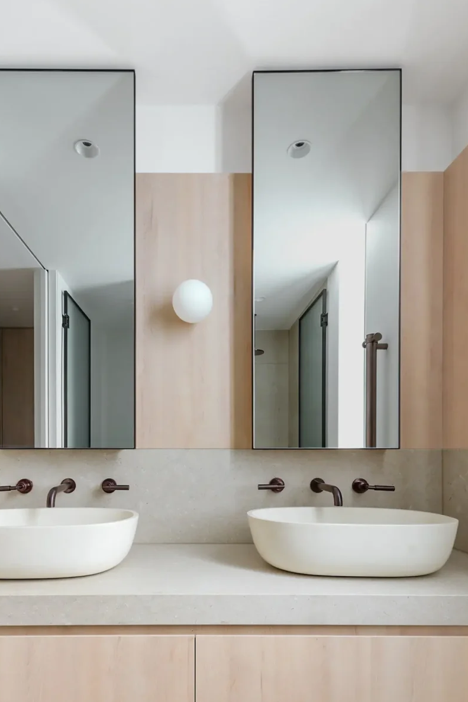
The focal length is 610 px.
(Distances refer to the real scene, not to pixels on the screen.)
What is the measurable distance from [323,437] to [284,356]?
1.02 feet

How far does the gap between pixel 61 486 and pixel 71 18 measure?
1.45m

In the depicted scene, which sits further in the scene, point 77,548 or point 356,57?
point 356,57

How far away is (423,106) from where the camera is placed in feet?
7.86

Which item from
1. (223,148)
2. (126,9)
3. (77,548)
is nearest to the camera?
(77,548)

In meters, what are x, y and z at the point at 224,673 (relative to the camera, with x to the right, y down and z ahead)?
(-0.02, 0.76, 1.34)

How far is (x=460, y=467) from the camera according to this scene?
2.02 metres

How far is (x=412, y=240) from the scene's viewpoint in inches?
89.2

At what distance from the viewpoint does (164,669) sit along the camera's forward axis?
4.40ft

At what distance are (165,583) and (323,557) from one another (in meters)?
0.41

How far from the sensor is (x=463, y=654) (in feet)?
4.51

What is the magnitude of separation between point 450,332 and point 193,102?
48.1 inches

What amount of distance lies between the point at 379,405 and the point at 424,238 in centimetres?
62

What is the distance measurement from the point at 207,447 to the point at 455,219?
1137 millimetres

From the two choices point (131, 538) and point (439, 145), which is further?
point (439, 145)

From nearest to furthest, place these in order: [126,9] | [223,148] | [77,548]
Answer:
[77,548]
[126,9]
[223,148]

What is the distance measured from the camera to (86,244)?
7.02ft

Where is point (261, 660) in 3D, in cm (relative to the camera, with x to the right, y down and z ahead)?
(7, 73, 135)

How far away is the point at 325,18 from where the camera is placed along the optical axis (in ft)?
6.58

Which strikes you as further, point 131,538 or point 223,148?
point 223,148

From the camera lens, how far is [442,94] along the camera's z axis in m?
2.35

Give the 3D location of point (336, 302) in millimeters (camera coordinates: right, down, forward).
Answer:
(348, -154, 2152)

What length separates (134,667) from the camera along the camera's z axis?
134 cm
